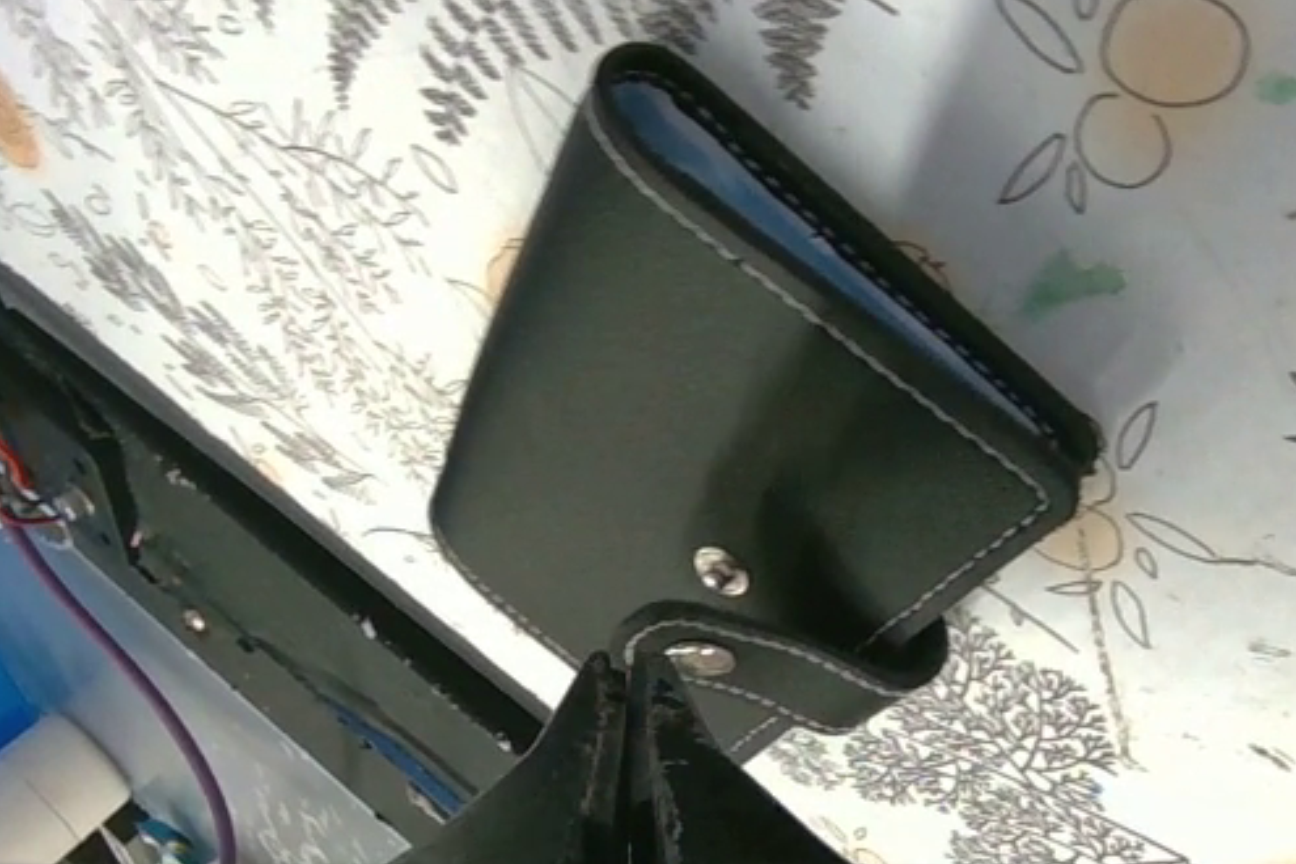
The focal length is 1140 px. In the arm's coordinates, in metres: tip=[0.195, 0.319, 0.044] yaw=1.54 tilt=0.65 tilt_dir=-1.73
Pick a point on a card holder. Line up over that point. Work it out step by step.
Card holder: at (768, 451)
Spot straight below the gripper: (704, 598)
Gap right in the picture: about 0.003 m
Gap up in the picture: about 0.023 m
Picture right, in the arm's axes = (cos(yaw), sin(yaw)) = (cos(1.54), sin(1.54)) = (0.031, 1.000)
Picture up, in the arm's axes = (-sin(yaw), cos(yaw)) = (-1.000, 0.031)
Move = gap right * picture right + gap up * picture up = 0.003 * (0.031, 1.000) + 0.023 * (-1.000, 0.031) = (-0.023, 0.004) m
New position = tip + move = (0.195, 0.319) + (-0.023, 0.004) = (0.172, 0.323) m
Length of the move = sqrt((-0.023)^2 + 0.004^2) = 0.023 m
Lined up already (within 0.02 m)? 0.023 >= 0.02, so no
